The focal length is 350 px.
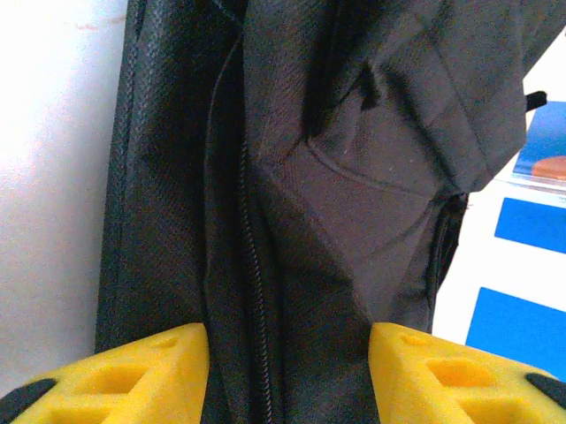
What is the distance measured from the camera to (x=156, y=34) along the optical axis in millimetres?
75

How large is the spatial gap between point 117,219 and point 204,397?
0.180 ft

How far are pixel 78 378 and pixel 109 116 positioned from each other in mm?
63

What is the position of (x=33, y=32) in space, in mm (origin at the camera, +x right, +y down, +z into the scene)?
(-53, -38, 73)

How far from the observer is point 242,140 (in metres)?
0.090

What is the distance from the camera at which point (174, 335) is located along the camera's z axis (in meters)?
0.083

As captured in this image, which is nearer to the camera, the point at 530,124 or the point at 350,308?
the point at 350,308

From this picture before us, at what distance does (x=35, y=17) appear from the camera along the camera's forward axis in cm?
7.3

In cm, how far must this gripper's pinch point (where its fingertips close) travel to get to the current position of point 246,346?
1.4

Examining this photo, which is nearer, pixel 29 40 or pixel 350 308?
pixel 29 40

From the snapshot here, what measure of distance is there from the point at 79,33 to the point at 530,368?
0.121m

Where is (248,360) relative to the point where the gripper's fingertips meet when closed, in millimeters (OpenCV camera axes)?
(-11, 8, 6)

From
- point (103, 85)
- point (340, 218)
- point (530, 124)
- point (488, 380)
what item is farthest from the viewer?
point (530, 124)

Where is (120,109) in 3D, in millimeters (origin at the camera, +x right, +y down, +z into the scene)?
(-38, -24, 80)

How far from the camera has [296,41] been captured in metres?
0.077

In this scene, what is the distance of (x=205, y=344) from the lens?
0.090m

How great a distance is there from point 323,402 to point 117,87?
10.6cm

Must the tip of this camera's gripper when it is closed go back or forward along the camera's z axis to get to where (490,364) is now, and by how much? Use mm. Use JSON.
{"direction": "back", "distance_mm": 26}

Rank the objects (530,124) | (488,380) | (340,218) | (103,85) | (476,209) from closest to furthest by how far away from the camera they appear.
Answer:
(488,380), (103,85), (340,218), (530,124), (476,209)

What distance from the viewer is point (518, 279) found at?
0.700 metres

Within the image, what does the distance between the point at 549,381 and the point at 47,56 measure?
120 millimetres

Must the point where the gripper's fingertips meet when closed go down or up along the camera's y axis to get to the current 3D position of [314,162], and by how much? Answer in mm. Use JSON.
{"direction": "up", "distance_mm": 49}

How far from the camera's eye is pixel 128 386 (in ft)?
0.236

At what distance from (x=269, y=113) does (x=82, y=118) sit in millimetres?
47

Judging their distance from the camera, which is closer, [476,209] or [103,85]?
[103,85]

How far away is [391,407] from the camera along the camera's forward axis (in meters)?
0.077

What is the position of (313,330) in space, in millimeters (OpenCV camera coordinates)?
(9, 34, 99)
